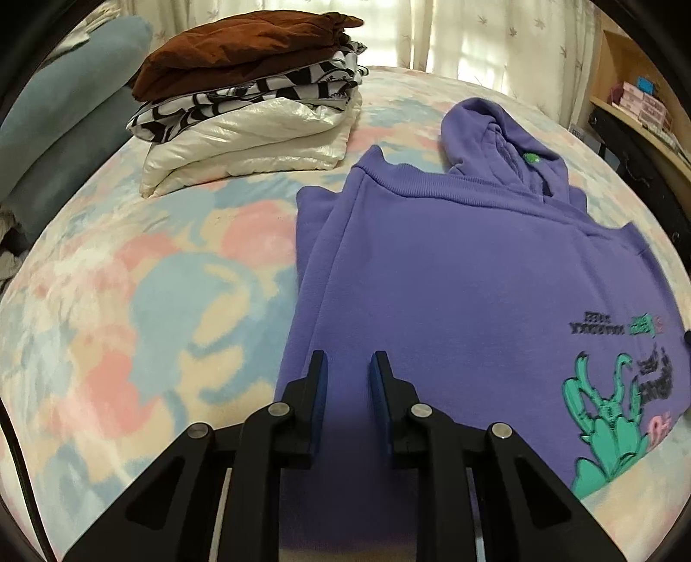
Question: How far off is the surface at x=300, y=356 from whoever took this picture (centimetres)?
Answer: 11.8 cm

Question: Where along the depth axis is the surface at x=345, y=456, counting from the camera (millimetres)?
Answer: 95 mm

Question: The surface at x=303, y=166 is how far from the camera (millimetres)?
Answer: 278 mm

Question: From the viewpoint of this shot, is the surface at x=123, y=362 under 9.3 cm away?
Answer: no

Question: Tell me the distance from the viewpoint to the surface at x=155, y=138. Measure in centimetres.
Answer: 23.6 cm

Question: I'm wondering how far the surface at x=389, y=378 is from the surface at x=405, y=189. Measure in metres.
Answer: 0.163 m

